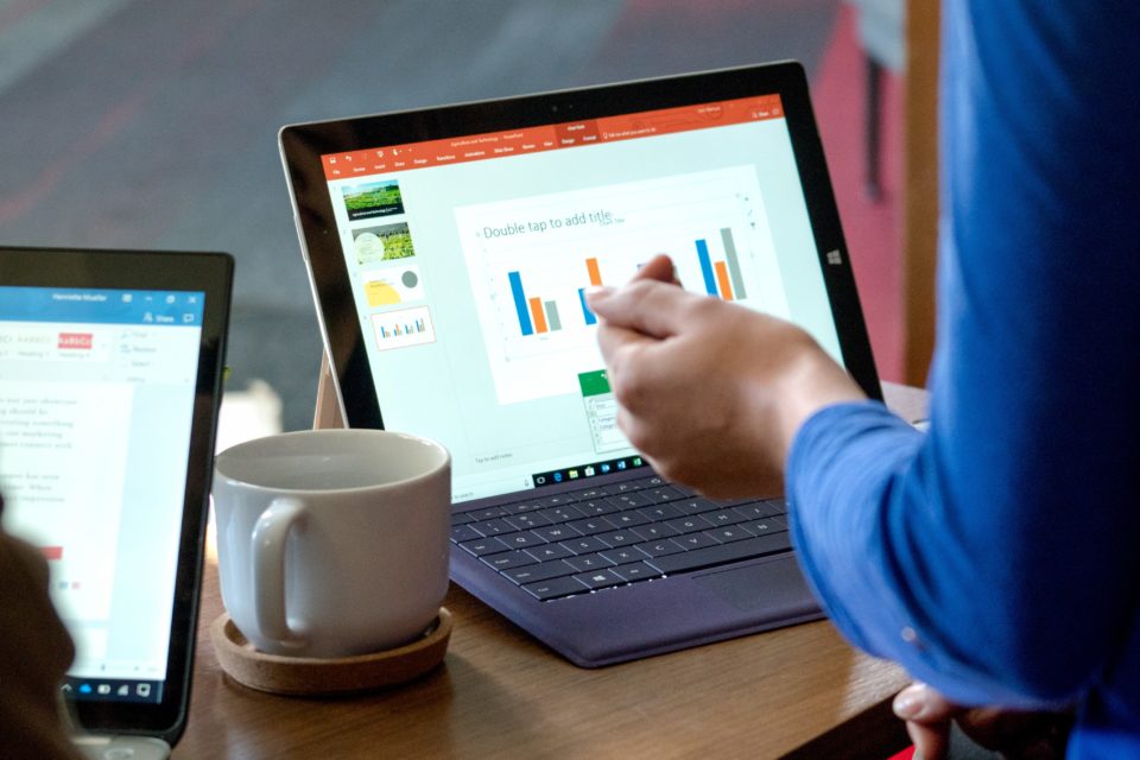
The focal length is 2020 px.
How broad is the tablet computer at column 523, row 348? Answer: About 11.8 inches.
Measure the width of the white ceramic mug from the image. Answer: About 4.0 inches.
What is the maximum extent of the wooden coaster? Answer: About 3.7 inches.
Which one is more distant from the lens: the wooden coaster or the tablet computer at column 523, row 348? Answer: The tablet computer.
